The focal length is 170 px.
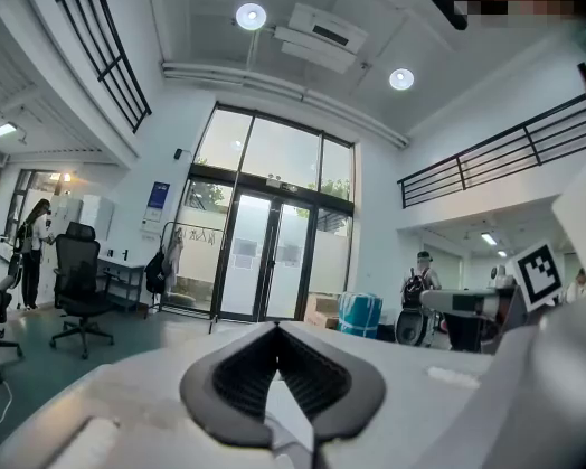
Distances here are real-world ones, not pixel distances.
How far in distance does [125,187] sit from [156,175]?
0.58m

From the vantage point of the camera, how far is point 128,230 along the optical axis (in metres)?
1.91

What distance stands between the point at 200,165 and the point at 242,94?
5.870ft

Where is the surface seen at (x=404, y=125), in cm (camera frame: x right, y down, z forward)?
(302.6, -284.5, 370.7)

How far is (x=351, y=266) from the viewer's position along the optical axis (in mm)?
3335

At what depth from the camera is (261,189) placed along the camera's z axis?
295.4cm

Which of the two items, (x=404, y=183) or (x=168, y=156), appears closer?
(x=168, y=156)

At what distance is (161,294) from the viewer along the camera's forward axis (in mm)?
2150

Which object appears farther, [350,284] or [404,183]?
[404,183]

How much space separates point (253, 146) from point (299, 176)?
1.10 metres

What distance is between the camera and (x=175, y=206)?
2.32 metres

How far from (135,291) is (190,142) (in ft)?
8.61

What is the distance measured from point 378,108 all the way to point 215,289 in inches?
213.62

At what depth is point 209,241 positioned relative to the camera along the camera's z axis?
2.58 metres

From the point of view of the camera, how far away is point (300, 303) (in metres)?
2.99

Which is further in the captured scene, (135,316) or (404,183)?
(404,183)

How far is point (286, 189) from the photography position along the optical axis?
3114mm

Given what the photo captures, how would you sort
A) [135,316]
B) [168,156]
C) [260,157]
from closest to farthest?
[135,316] < [168,156] < [260,157]

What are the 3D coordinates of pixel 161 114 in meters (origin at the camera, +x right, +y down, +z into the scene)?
(-2.432, -2.332, 2.243)

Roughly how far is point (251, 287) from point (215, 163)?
7.627 ft

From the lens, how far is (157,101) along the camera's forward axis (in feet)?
7.27

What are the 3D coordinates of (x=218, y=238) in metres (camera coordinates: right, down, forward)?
(-1.235, 0.076, 2.638)

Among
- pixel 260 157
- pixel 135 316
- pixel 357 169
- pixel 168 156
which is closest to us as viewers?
pixel 135 316
